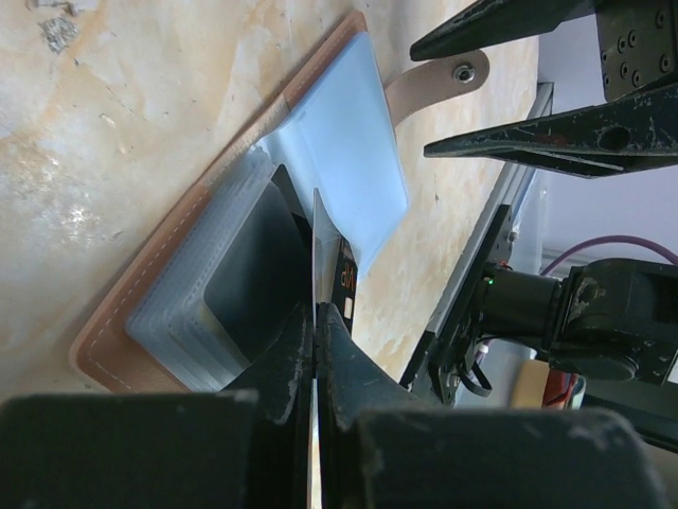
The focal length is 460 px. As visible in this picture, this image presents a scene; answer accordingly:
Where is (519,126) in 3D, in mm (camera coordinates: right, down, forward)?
(67, -47, 173)

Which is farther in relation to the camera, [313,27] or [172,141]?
[313,27]

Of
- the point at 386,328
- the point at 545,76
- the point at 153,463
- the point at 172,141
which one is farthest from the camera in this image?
the point at 545,76

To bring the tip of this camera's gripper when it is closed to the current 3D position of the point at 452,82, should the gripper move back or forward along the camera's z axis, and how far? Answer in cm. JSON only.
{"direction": "forward", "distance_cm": 6.8}

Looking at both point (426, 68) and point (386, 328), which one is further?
point (386, 328)

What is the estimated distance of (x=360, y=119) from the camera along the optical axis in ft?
0.59

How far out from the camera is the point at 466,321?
389mm

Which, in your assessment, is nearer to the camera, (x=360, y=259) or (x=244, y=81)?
(x=244, y=81)

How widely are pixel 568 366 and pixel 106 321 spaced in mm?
347

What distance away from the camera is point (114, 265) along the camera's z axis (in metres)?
0.11

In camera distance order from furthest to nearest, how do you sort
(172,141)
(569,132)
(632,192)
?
(632,192)
(569,132)
(172,141)

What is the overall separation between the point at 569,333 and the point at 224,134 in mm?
311

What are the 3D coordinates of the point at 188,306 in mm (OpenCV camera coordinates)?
(-37, 13, 110)

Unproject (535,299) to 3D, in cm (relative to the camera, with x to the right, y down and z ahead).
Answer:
(15.9, 3.7, 38.0)

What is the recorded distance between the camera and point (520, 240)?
1.838ft

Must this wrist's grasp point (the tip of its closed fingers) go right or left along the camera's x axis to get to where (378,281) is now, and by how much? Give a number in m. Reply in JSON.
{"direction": "right", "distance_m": 0.029}

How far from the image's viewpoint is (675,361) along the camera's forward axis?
0.32m

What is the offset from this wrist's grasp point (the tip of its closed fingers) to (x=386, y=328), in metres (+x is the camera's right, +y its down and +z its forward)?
(0.035, 0.024, 0.124)

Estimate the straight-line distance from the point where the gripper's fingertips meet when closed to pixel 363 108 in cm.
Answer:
8.5

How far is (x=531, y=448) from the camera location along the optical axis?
3.2 centimetres

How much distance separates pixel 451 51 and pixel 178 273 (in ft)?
0.52

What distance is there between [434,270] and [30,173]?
0.899 feet

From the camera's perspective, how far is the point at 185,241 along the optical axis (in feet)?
0.40

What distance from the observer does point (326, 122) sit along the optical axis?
162 mm

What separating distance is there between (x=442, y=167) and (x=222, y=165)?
0.20 meters

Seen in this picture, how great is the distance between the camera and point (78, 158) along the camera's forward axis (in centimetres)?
10.0

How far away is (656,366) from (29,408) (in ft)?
1.26
